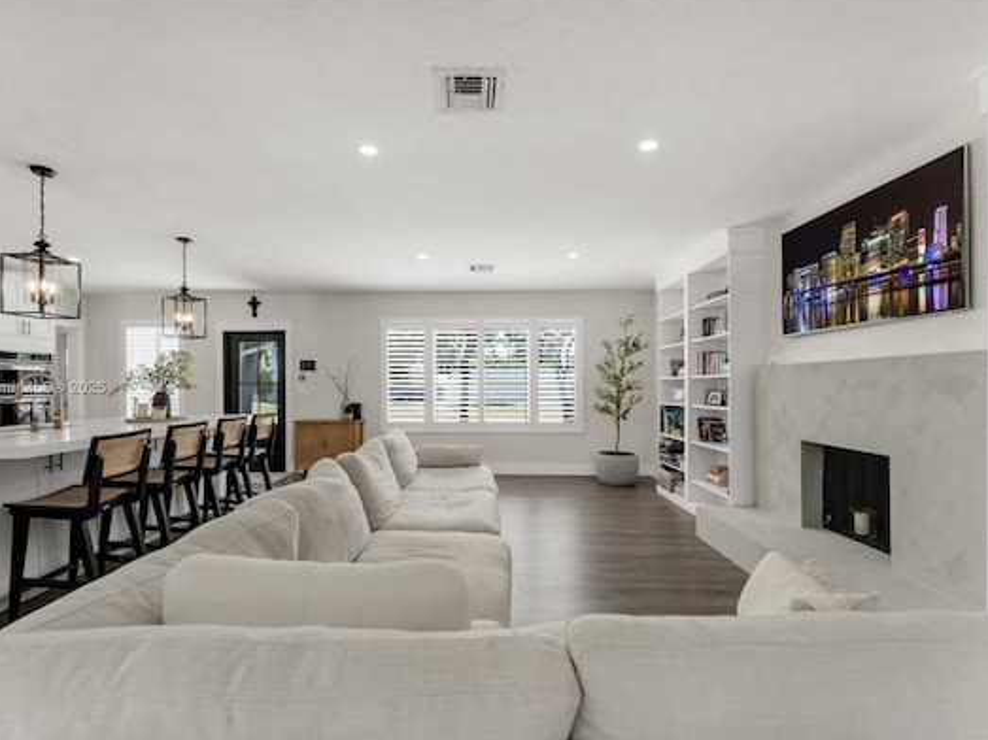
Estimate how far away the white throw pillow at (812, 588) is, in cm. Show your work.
Opposite edges: (739, 595), (878, 595)
Actual size ≈ 30.9 cm
Apparent size = 878 - 739 = 139 px
Focal length ≈ 580 px
Depth = focal length * actual size / apparent size = 580 * 30.9 / 139 = 128.9 cm
